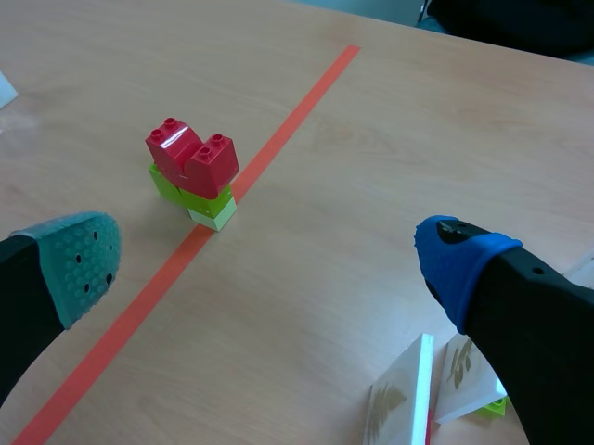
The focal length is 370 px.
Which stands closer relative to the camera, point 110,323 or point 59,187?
point 110,323

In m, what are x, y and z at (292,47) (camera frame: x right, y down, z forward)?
(-0.015, -0.259, 0.541)

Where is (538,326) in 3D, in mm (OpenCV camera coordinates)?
(46, 21, 69)

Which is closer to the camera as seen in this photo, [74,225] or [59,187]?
[74,225]

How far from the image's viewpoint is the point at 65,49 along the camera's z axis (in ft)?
1.80

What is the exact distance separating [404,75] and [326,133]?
0.16 meters

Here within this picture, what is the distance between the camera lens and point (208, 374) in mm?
278

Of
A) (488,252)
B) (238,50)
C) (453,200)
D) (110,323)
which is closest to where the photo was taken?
(488,252)

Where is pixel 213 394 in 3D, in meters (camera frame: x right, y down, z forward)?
(-0.067, 0.130, 0.269)

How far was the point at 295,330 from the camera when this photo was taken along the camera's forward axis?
29.8 centimetres

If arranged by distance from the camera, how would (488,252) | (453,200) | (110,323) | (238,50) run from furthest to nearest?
(238,50)
(453,200)
(110,323)
(488,252)

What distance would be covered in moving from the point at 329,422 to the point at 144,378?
0.472 ft

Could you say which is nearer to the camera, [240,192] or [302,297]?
[302,297]

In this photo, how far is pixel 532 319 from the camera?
0.07m

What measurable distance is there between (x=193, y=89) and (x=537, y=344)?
1.639 feet

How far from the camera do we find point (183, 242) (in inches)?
13.61

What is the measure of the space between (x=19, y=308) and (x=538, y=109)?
0.55 metres

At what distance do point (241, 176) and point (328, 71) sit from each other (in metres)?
0.22

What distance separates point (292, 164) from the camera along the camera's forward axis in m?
0.40

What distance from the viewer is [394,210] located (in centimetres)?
36.7

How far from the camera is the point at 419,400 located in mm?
160

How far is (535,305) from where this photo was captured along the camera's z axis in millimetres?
70

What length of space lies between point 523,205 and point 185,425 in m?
0.37
